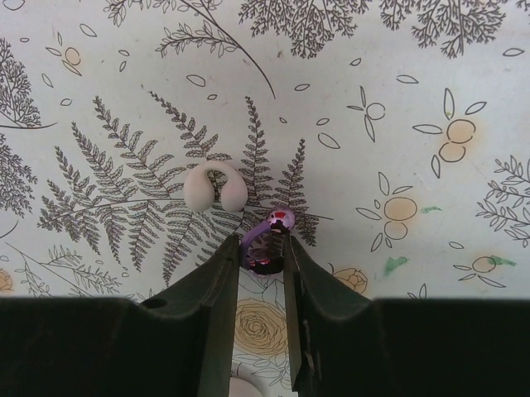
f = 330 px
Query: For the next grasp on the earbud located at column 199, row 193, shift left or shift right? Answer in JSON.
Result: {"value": "left"}
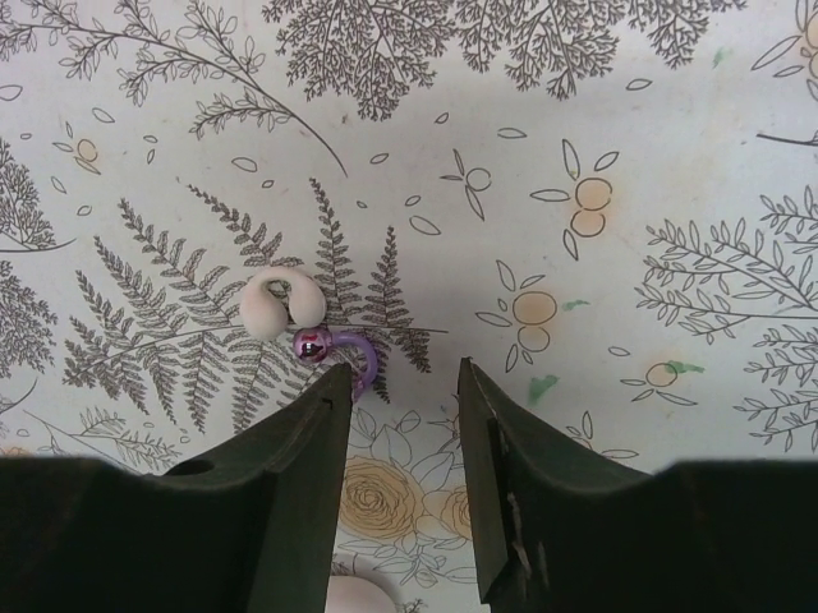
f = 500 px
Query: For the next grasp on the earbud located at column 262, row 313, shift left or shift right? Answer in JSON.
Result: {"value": "left"}
